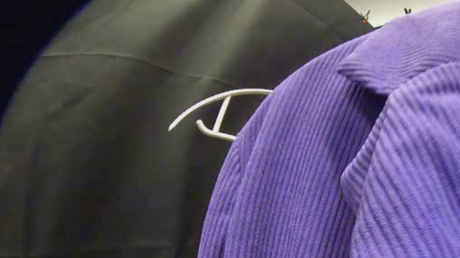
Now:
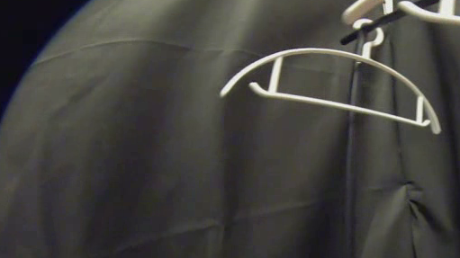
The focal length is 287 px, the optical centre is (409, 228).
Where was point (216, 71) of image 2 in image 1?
[190, 99]
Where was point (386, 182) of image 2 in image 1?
hidden
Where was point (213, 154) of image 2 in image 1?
[175, 179]
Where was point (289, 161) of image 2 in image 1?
hidden
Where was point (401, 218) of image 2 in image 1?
out of view
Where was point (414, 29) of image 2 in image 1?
hidden
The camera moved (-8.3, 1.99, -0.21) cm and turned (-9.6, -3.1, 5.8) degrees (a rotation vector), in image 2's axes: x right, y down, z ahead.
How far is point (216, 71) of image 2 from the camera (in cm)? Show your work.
In image 1: (190, 99)
Lens distortion: too large to triangulate
Estimated depth ≈ 36.7 cm
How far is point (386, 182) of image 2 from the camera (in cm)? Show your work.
In image 1: hidden, so can't triangulate
Estimated depth ≈ 93.7 cm
